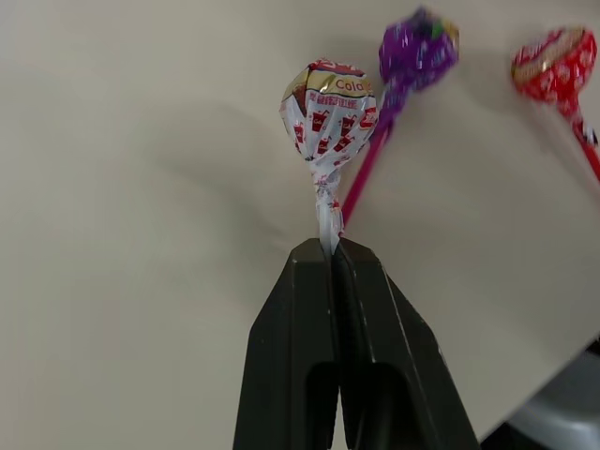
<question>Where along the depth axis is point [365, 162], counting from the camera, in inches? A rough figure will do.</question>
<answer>5 inches</answer>
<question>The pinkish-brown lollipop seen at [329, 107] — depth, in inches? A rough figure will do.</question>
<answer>4 inches</answer>
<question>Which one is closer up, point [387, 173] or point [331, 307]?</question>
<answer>Point [331, 307]</answer>
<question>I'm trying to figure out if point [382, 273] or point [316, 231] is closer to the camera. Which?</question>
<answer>Point [382, 273]</answer>
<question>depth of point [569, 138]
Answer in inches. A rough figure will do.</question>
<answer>6 inches</answer>
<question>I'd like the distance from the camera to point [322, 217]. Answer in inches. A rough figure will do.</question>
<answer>4 inches</answer>
